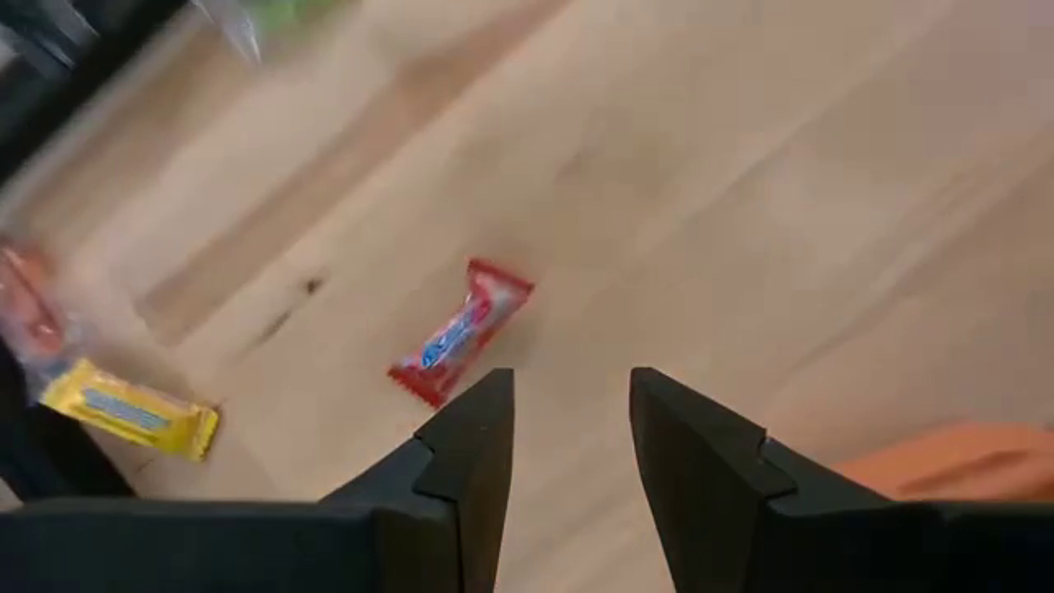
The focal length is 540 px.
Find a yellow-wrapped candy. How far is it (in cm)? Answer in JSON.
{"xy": [162, 422], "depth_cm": 21.5}
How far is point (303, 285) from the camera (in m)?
0.21
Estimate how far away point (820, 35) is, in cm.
18.3
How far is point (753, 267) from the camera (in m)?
0.19
